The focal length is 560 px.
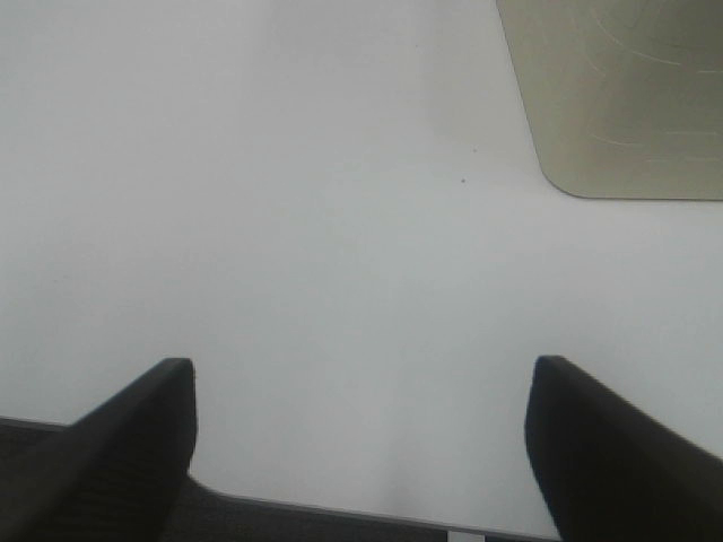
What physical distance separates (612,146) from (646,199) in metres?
0.077

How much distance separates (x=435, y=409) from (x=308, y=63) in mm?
314

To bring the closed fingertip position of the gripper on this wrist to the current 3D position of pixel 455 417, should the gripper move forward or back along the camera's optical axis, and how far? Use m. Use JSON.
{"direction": "forward", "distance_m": 0.215}

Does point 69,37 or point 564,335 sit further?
point 69,37

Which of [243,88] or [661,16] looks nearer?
[661,16]

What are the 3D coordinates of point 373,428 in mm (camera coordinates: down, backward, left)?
(103, -330, -7)

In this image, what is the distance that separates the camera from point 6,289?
36.9 cm

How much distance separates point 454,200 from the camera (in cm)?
42.1

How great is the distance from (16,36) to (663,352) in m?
0.570

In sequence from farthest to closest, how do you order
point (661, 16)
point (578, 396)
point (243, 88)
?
1. point (243, 88)
2. point (661, 16)
3. point (578, 396)

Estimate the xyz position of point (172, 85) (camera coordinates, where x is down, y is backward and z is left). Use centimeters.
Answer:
(-13.8, -47.3, 15.8)

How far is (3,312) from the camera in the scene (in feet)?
1.183

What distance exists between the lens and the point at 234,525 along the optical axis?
303 millimetres

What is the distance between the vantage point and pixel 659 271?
1.293ft

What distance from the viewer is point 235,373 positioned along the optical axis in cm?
34.5

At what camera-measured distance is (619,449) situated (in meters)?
0.085

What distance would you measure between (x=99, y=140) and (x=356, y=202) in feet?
0.673

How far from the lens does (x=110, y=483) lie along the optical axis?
0.081 m

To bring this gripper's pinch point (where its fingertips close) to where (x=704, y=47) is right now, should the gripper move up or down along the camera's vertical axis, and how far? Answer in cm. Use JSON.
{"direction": "up", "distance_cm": 14.0}

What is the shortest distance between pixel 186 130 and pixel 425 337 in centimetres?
24.9

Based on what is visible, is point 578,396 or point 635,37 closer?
point 578,396

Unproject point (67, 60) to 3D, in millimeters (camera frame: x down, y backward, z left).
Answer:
(-162, -485, 250)

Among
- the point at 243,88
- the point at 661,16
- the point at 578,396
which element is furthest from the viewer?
the point at 243,88

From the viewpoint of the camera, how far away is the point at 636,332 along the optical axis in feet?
1.210

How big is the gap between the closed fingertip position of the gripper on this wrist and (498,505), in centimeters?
23.1

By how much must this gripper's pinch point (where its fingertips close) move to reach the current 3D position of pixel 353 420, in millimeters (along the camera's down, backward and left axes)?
(68, -212, 5)

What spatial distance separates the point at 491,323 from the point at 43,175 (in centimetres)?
33.8
